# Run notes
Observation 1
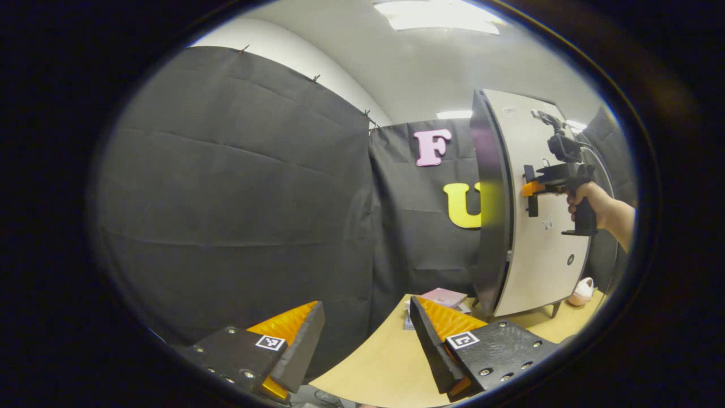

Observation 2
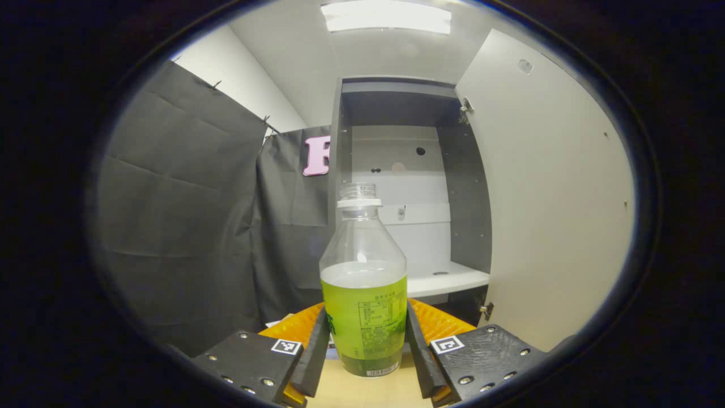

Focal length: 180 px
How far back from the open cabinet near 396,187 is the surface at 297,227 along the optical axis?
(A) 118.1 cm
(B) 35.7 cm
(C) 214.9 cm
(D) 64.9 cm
(B)

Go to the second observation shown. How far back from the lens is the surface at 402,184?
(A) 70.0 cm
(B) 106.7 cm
(A)

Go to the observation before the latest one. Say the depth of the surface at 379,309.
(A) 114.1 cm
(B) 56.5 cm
(A)

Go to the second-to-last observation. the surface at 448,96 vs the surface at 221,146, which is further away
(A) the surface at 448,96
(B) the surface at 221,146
(A)

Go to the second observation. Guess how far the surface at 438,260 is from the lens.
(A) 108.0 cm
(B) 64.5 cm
(B)

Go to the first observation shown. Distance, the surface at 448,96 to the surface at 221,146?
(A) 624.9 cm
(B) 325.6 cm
(B)

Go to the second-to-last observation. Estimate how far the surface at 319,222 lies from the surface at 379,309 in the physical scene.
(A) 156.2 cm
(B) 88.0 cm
(B)

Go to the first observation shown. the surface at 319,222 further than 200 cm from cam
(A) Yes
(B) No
(B)

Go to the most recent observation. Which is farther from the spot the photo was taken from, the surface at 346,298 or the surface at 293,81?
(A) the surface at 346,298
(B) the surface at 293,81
(B)

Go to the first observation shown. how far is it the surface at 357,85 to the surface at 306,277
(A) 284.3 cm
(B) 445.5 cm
(A)

